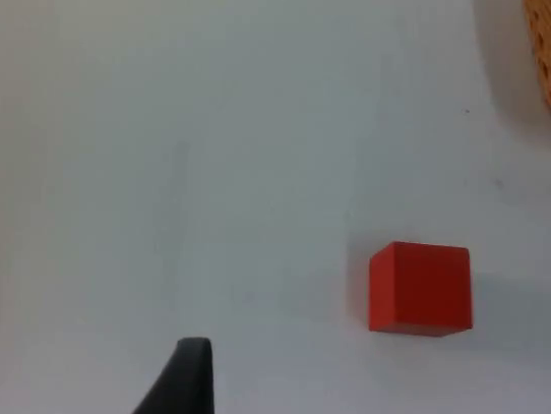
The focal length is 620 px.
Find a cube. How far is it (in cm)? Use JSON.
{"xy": [419, 288], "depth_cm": 36.6}
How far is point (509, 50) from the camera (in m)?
0.493
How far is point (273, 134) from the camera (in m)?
0.448
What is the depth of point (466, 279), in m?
0.369
